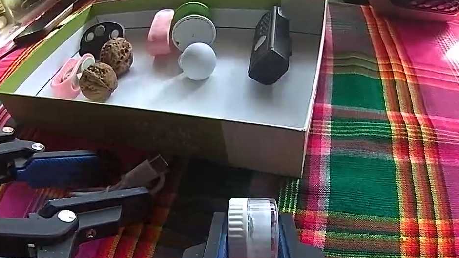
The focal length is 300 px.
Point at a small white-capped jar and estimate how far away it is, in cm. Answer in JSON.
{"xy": [252, 231], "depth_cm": 10.4}
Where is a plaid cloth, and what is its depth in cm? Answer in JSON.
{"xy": [447, 161], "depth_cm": 14.8}
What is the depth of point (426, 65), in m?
0.208
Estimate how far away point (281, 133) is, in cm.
12.8
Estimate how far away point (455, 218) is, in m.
0.125
